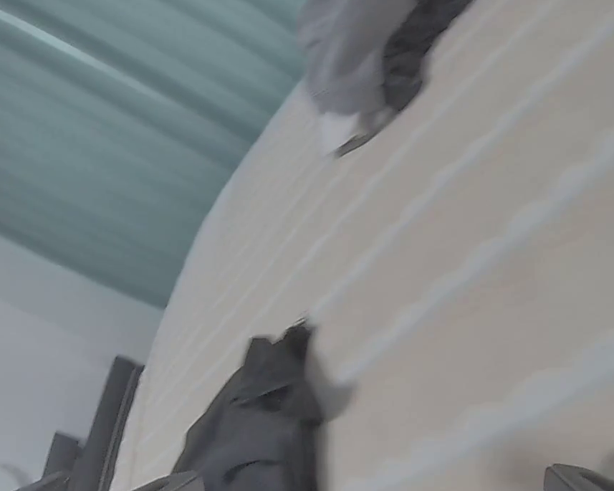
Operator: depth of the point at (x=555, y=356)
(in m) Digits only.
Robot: 0.113
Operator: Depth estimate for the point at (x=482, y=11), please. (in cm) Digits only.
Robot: 30.8
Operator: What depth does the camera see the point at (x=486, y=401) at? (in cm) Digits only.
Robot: 13.0
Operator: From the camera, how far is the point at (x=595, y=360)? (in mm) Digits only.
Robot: 98
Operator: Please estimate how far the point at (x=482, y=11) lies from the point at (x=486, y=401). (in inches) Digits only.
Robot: 14.0
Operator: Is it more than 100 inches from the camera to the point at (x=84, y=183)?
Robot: No.
